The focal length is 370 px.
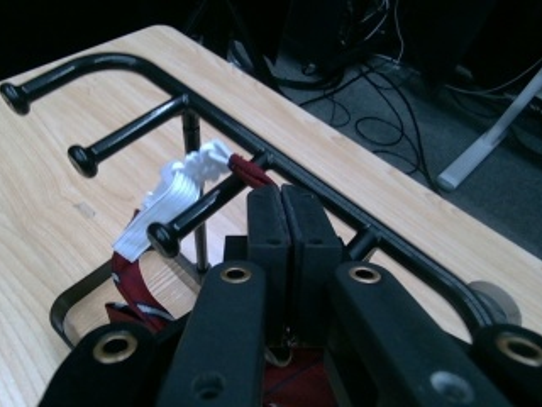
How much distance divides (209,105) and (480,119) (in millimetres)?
1774

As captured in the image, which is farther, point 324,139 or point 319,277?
point 324,139

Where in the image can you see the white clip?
(173,195)

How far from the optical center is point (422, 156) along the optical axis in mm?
1435

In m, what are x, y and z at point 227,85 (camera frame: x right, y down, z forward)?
(-0.056, -0.153, 0.475)

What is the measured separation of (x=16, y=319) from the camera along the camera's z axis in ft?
0.859

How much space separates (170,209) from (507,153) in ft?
5.566

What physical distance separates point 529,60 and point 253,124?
1579 mm

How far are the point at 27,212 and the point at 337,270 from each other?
0.337 m

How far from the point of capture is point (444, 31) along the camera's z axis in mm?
1367

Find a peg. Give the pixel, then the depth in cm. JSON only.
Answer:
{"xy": [195, 207], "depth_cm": 9.5}

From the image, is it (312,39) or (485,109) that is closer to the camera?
(312,39)

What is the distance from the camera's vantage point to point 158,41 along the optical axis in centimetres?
51.7

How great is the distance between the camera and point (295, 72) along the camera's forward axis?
1.648m

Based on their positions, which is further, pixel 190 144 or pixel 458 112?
pixel 458 112

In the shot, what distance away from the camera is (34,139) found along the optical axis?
372 millimetres

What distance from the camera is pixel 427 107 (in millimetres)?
1632

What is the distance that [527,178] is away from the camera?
142.5 cm

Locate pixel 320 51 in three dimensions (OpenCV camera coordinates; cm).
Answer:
(20.2, -61.8, 151.0)
